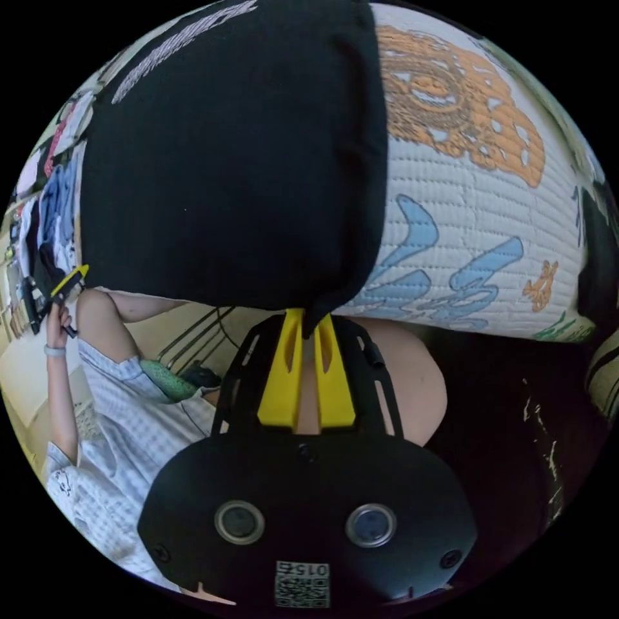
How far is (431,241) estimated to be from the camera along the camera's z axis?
0.340 feet

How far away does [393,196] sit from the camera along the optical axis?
98 millimetres

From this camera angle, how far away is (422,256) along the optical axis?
0.11 metres

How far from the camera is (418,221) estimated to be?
0.332ft

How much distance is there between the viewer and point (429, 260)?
10.9 cm

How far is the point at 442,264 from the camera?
0.11m

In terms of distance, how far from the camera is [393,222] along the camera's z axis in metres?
0.11

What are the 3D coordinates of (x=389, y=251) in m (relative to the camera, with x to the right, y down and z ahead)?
(0.055, -0.044, 0.115)

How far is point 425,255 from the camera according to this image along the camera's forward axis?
0.11 metres

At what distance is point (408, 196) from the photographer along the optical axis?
3.71 inches
